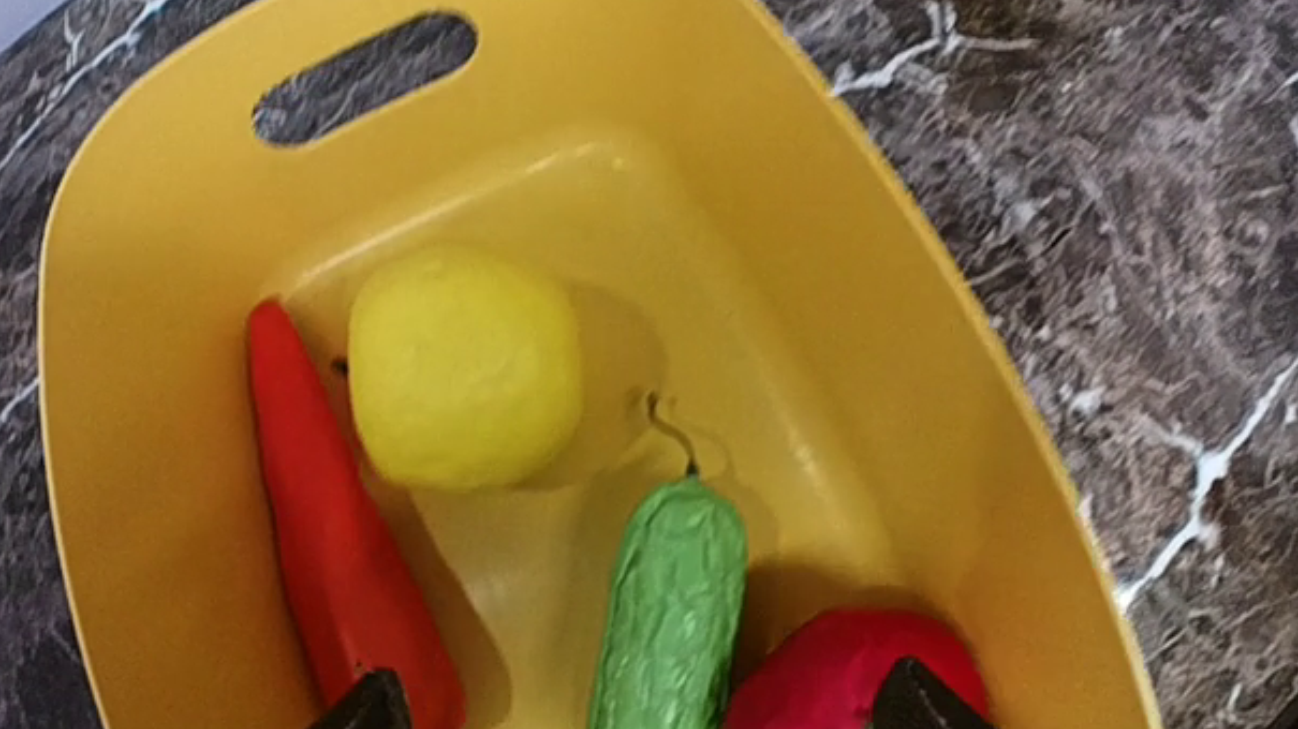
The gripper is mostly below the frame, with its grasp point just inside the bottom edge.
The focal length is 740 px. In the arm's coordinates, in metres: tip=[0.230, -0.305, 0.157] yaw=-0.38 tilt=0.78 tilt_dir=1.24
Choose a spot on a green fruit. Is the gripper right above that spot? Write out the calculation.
Green fruit: pixel (657, 708)
Going straight down, the gripper lands at: (665, 643)
Gap right in the image ≈ -0.003 m
Gap up in the image ≈ -0.019 m
Image right, in the arm's axes = (cos(yaw), sin(yaw)) = (cos(-0.38), sin(-0.38)) = (0.929, -0.371)
Image up, in the arm's axes = (-sin(yaw), cos(yaw)) = (0.371, 0.929)
Move = gap right × image right + gap up × image up = -0.003 × (0.929, -0.371) + (-0.019) × (0.371, 0.929) = (-0.010, -0.017) m
Target = tip + move = (0.230, -0.305) + (-0.010, -0.017) = (0.220, -0.322) m
Length of the move = √((-0.010)² + (-0.017)²) = 0.01972 m
Lined up (within 0.02 m)? 0.01972 < 0.02, so yes
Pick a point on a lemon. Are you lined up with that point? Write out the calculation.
Lemon: pixel (466, 374)
Going straight down, the gripper lands at: (665, 643)
Gap right in the image ≈ -0.050 m
Gap up in the image ≈ 0.072 m
Image right, in the arm's axes = (cos(yaw), sin(yaw)) = (cos(-0.38), sin(-0.38)) = (0.929, -0.371)
Image up, in the arm's axes = (-sin(yaw), cos(yaw)) = (0.371, 0.929)
Move = gap right × image right + gap up × image up = -0.050 × (0.929, -0.371) + 0.072 × (0.371, 0.929) = (-0.020, 0.085) m
Target = tip + move = (0.230, -0.305) + (-0.020, 0.085) = (0.210, -0.220) m
Length of the move = √((-0.020)² + 0.085²) = 0.087 m
Lined up (within 0.02 m)? 0.087 ≥ 0.02, so no
